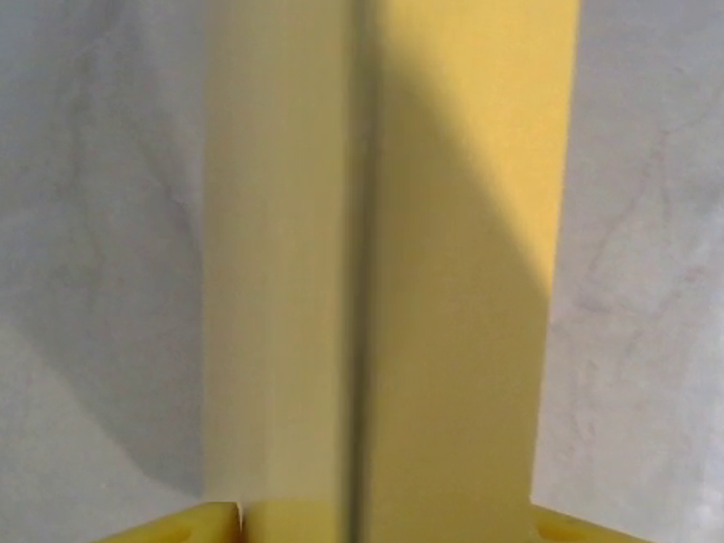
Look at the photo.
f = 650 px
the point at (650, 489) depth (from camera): 20.0 centimeters
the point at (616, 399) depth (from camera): 20.6 centimeters
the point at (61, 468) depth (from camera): 21.2 centimeters
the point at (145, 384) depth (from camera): 21.6 centimeters
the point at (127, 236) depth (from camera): 22.6 centimeters
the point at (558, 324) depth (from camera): 21.1 centimeters
